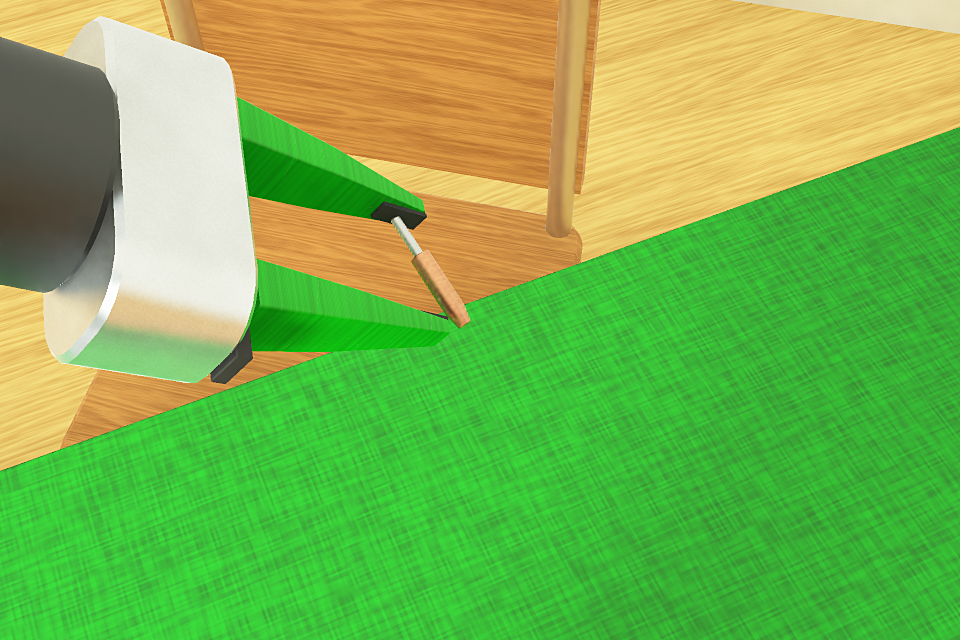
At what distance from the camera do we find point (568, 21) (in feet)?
3.415

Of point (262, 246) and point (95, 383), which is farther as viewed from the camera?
point (262, 246)

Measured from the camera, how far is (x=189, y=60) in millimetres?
397

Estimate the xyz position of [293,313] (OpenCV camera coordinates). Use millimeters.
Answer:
(-61, -2, 391)

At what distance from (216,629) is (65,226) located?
31.8cm

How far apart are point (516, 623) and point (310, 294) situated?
273mm

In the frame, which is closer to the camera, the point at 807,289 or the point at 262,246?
the point at 807,289

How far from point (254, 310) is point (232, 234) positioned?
0.087 ft

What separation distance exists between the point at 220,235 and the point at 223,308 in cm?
2.3

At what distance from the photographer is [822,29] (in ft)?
7.040

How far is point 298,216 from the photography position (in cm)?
129.9

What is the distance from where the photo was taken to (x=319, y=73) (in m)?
1.183

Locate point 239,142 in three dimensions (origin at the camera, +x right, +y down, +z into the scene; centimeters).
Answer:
(-7.8, -5.8, 39.3)

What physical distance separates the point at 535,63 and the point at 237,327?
30.97 inches

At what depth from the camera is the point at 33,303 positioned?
1.806 meters

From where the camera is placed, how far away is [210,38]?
46.42 inches

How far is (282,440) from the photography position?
669mm

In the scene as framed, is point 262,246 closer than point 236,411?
No

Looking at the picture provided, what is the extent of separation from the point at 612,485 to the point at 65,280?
364 millimetres

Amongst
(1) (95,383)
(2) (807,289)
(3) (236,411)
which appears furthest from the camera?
(1) (95,383)

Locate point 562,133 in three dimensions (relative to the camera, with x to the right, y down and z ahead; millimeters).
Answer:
(79, -179, 1152)

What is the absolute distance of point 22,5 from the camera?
2.198 meters

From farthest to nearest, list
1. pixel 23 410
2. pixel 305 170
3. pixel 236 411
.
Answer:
pixel 23 410 > pixel 236 411 > pixel 305 170
